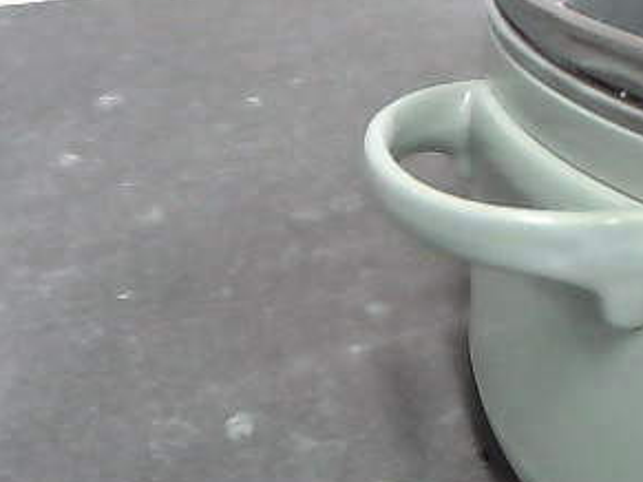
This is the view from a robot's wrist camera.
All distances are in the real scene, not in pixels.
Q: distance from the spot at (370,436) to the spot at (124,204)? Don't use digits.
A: Twenty centimetres.
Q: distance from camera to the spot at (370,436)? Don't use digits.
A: Thirty-one centimetres.
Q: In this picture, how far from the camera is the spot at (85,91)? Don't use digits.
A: Fifty-eight centimetres.
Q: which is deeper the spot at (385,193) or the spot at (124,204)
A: The spot at (124,204).
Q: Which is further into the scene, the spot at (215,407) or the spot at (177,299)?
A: The spot at (177,299).
